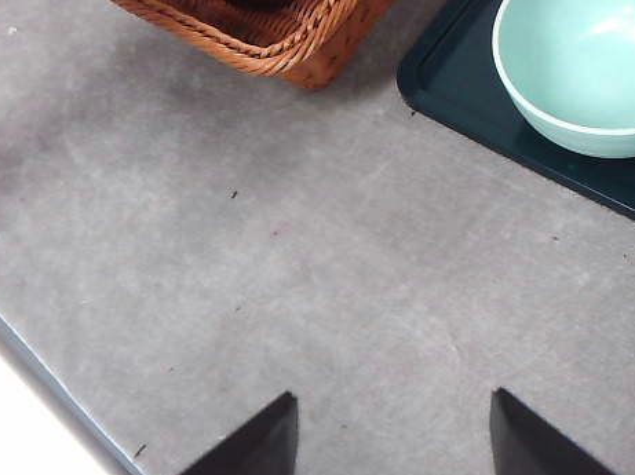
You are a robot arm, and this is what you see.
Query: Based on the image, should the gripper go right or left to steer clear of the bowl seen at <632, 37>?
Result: left
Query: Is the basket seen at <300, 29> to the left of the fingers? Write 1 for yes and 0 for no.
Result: 1
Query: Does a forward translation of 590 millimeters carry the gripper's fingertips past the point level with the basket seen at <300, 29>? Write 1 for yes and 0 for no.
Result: 1
